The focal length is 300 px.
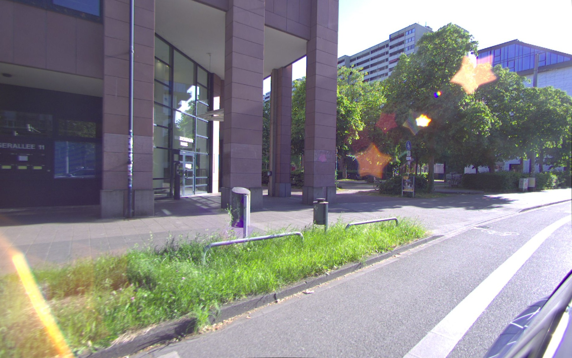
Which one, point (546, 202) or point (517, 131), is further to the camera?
point (517, 131)

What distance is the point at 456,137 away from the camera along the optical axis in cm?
2081

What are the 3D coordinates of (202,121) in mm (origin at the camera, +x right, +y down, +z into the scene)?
(-4687, -3034, 17306)

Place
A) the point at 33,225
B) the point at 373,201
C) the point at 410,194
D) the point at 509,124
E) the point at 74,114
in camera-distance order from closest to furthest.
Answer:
the point at 33,225
the point at 74,114
the point at 373,201
the point at 410,194
the point at 509,124

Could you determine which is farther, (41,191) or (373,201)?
(373,201)

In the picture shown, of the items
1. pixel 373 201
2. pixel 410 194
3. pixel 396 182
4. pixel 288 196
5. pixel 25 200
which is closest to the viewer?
pixel 25 200

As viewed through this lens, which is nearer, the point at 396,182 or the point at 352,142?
the point at 396,182

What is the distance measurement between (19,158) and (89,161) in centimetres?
183

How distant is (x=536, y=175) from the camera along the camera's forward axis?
26.3 m

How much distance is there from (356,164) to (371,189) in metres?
40.2

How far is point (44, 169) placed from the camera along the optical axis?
9.62m

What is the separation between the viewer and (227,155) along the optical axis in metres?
10.4

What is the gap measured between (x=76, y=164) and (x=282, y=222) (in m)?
7.55

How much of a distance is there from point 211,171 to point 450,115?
14441mm

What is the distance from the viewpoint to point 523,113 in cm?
2339

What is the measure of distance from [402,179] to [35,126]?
19398 millimetres

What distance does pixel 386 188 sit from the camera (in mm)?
19393

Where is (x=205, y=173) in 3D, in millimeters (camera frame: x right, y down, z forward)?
(-4479, -121, 17296)

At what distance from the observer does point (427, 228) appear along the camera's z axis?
7.67 metres

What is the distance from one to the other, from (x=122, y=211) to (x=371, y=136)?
29426mm

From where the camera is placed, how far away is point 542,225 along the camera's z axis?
30.9 feet

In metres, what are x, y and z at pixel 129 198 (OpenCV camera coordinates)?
(-4.24, 0.62, 8.23)

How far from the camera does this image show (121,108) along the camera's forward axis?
26.9 ft
